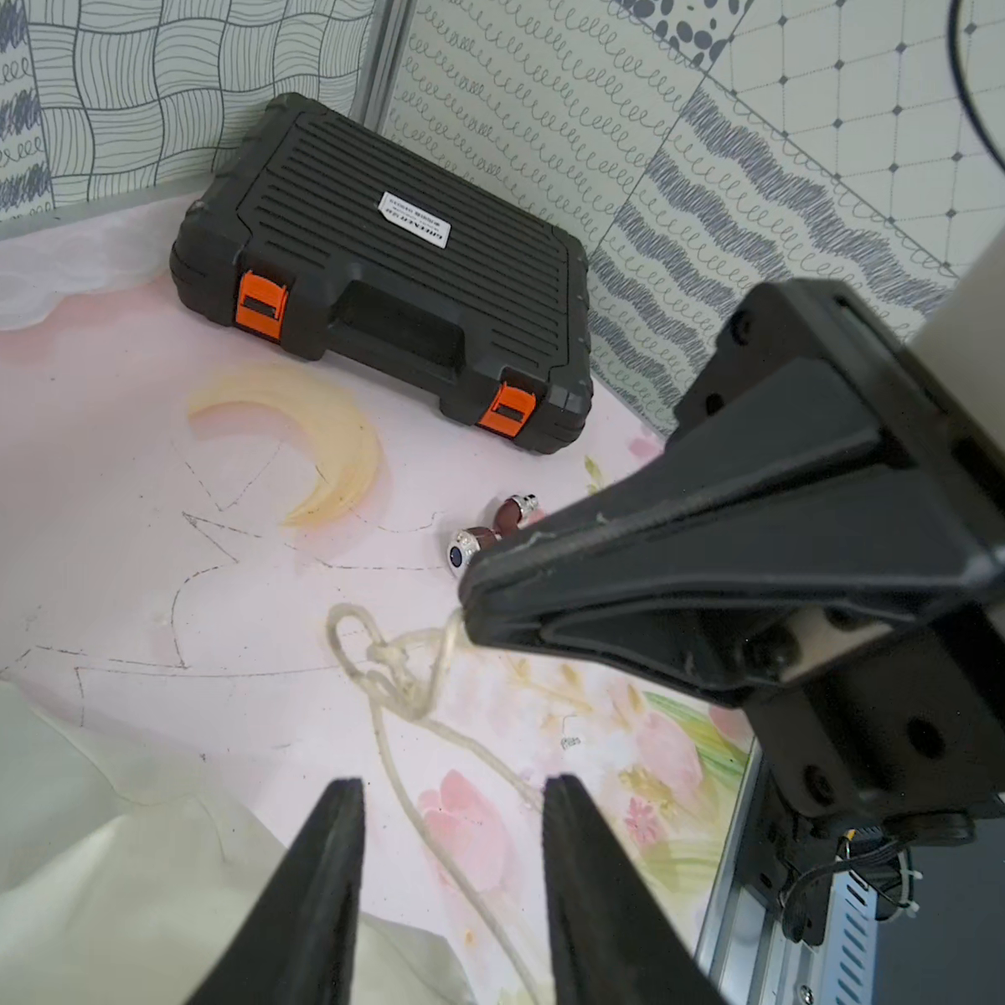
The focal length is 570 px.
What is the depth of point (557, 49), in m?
0.590
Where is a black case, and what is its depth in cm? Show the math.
Pixel: (466, 319)
Opposite edges: (210, 188), (589, 345)
Span in the image = √((589 - 210)² + (345 - 188)²) = 410 px
Physical span ≈ 35.4 cm
Distance from the camera = focal length · physical span / span in the image = 570 · 35.4 / 410 = 49.2 cm
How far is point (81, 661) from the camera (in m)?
0.327
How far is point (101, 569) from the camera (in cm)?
35.5
